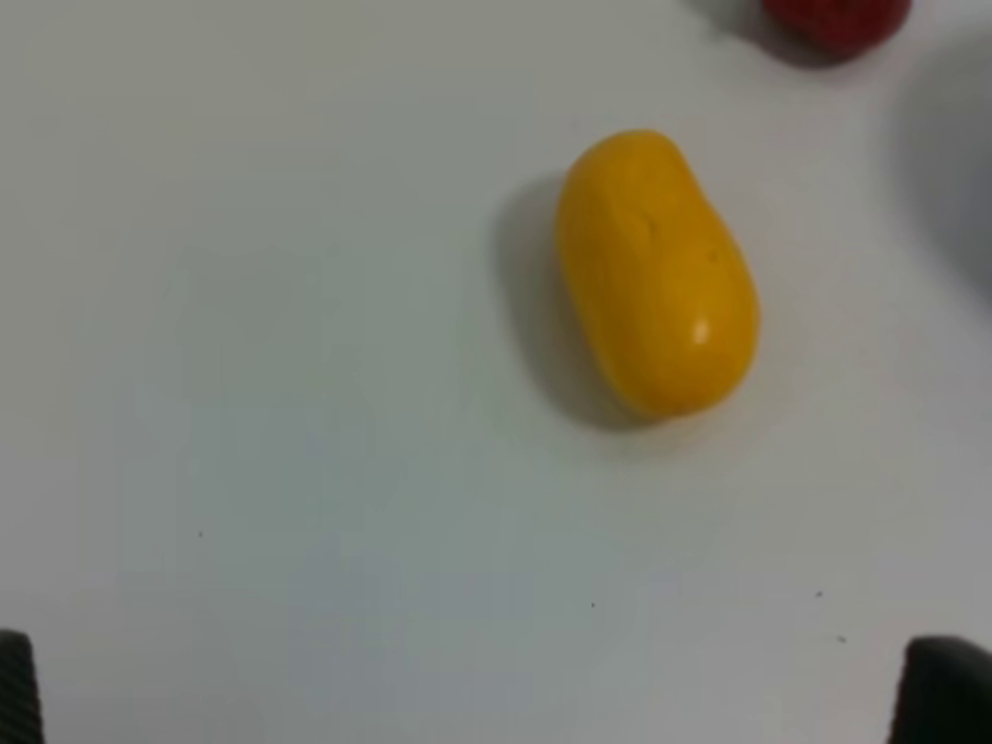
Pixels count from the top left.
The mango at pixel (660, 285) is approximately 2.2in in width.
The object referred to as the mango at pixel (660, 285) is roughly 4.0in long.
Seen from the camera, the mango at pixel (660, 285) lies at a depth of 14.1in.
